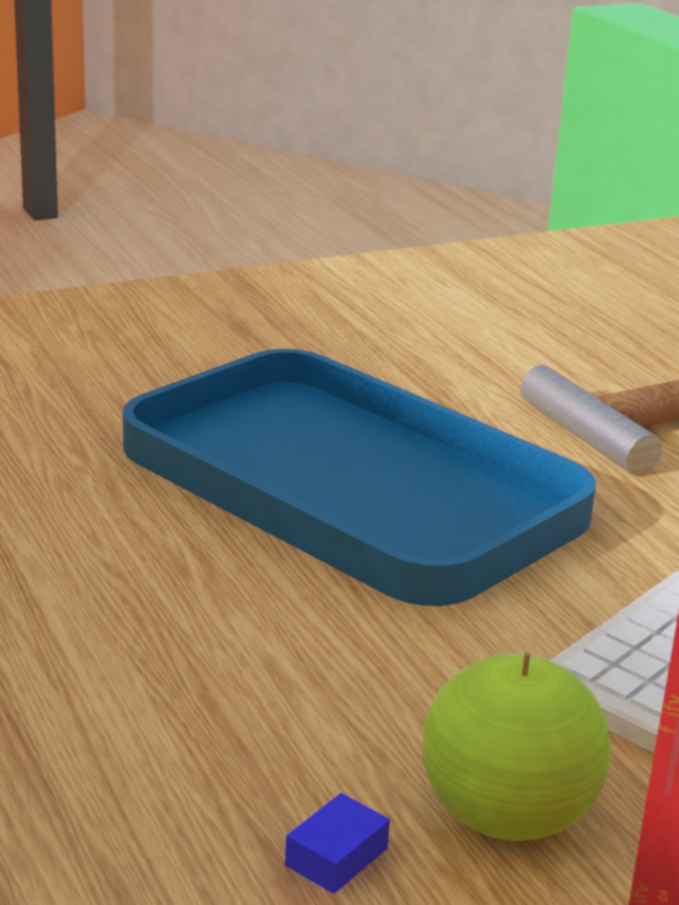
Is pixel (91, 195) further back in the scene than the hammer @ (606, 415)? Yes or no?
yes
From the camera, how far is the block @ (337, 842)?
0.633 metres
Depth reading at pixel (502, 750)?
0.625 metres
Quick one: the tray @ (362, 473) nearer the lens than pixel (436, 708)? Yes or no?
no
Estimate depth: pixel (561, 661).
0.756 metres
Length of the straight line joining the block @ (337, 842) and the hammer @ (606, 415)?
0.415 metres
Is it more than 3 metres from the camera to pixel (389, 119)? Yes or no?
yes
